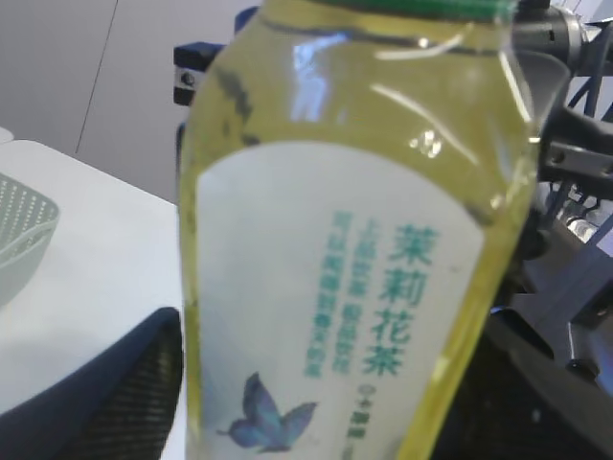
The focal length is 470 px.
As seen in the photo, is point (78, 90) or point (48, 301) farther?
point (78, 90)

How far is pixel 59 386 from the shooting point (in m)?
0.082

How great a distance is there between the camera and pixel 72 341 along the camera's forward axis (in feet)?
1.429

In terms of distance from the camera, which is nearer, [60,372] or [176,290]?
[60,372]

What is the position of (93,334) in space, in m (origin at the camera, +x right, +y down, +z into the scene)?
(-0.203, 0.115, 0.453)

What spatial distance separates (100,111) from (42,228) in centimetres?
92.0

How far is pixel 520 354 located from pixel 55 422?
83 millimetres

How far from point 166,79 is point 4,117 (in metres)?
0.457

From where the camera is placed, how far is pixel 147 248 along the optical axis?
617 mm

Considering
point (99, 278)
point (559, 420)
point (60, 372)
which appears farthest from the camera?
point (99, 278)

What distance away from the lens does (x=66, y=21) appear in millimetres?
1166

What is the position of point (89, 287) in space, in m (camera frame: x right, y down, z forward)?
(-0.232, 0.078, 0.508)

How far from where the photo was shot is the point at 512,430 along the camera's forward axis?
8.6 centimetres

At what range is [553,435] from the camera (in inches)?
2.86

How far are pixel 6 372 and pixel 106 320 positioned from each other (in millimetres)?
106

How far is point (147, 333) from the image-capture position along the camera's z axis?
10.1 centimetres

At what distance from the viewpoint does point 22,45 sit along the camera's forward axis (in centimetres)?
119.4

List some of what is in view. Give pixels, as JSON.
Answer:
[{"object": "bottle", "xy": [354, 240]}]
